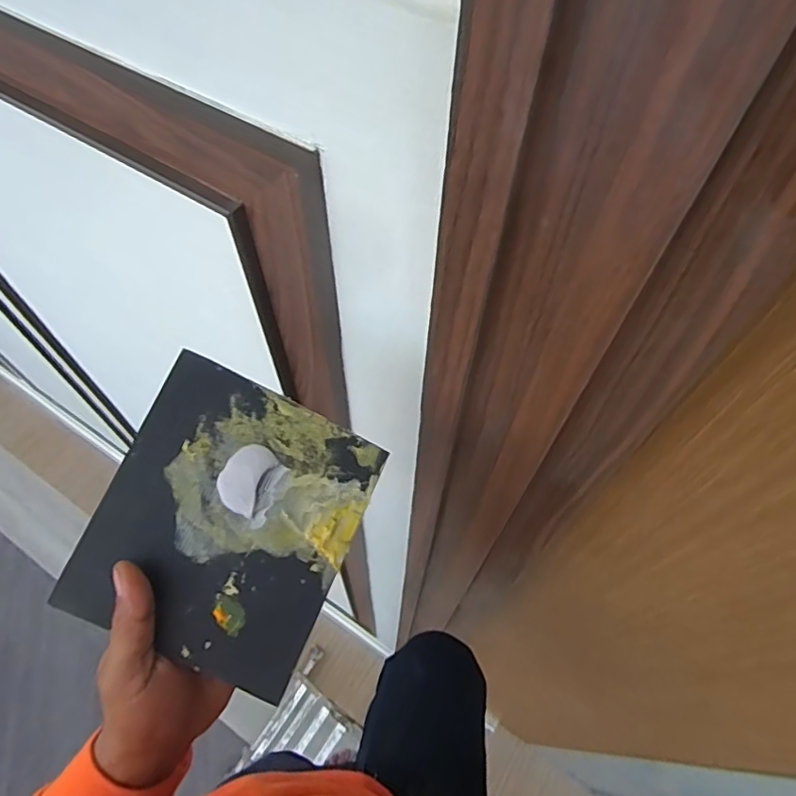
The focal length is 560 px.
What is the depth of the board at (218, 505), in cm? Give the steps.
Endpoints: (285, 396), (159, 653)
True span: about 18.1 cm
Span in pixels = sqrt((285 - 159)^2 + (653 - 396)^2) = 286 px
Distance = focal length * true span / span in pixels = 560 * 18.1 / 286 = 35.4 cm
